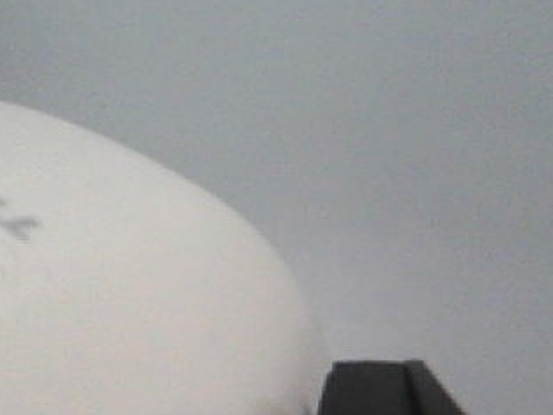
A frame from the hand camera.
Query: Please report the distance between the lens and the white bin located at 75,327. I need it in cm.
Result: around 9.0 centimeters
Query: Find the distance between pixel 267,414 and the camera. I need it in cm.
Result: around 10.2 centimeters
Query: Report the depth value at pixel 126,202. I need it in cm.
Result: around 11.4 centimeters
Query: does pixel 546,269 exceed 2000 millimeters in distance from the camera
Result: no
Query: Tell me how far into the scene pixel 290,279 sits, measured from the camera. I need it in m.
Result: around 1.194 meters
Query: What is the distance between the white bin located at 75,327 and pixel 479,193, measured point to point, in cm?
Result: around 133.8 centimeters
